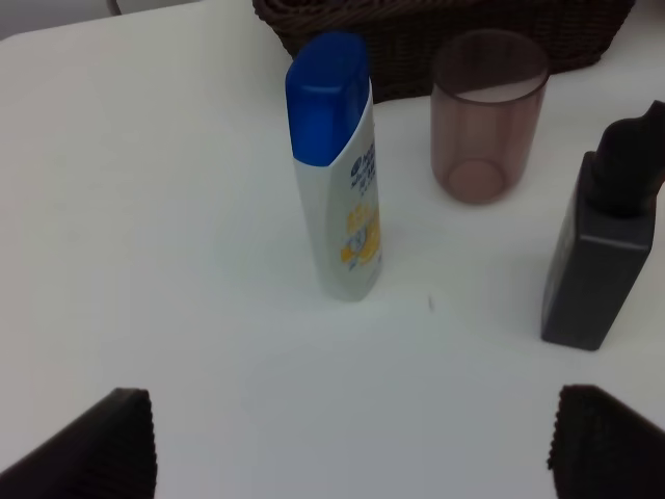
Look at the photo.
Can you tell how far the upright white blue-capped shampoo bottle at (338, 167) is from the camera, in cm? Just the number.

32.0

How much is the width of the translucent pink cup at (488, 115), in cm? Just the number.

6.7

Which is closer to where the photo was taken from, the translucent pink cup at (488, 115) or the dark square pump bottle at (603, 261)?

dark square pump bottle

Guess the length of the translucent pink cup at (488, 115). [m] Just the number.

0.116

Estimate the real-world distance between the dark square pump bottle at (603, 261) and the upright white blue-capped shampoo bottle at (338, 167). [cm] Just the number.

13.6

